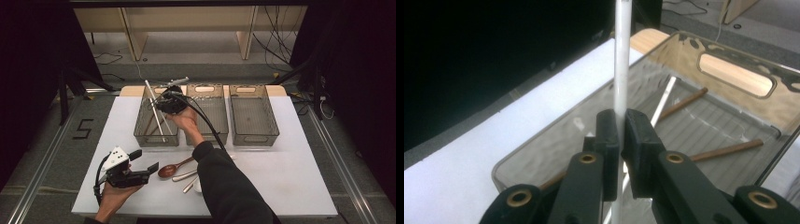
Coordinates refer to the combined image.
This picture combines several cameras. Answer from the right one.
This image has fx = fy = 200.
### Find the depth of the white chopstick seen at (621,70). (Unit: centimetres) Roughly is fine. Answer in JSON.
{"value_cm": 9}

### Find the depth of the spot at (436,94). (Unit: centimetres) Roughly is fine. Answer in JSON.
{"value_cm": 100}

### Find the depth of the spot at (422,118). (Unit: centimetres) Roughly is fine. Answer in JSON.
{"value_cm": 103}

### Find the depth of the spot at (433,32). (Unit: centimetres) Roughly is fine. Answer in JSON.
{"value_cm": 85}

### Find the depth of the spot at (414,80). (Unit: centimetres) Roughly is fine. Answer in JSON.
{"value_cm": 91}

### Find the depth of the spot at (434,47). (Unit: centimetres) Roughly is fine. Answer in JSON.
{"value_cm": 88}

